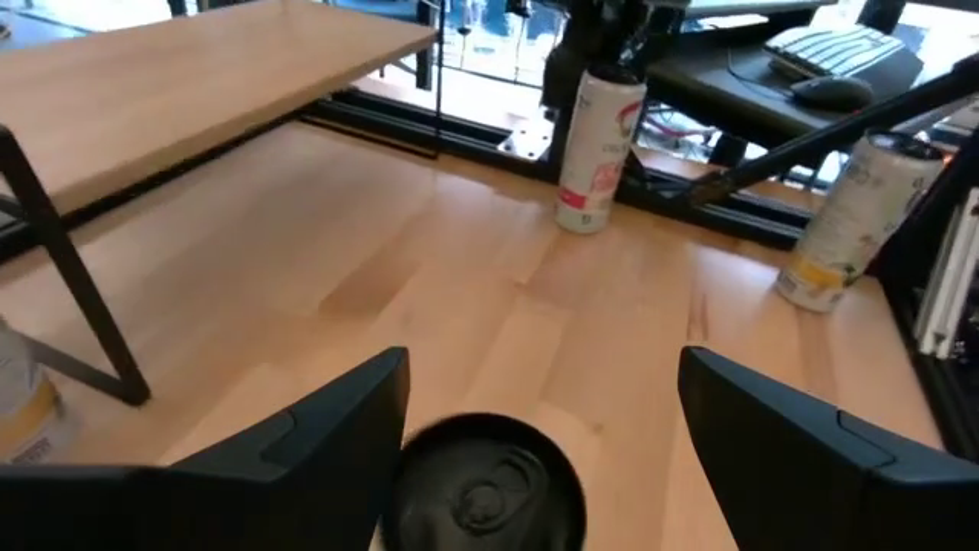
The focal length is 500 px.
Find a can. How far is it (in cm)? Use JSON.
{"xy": [895, 166], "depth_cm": 36.7}
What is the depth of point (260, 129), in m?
0.616
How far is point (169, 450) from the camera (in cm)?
29.0
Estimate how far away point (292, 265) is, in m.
0.429
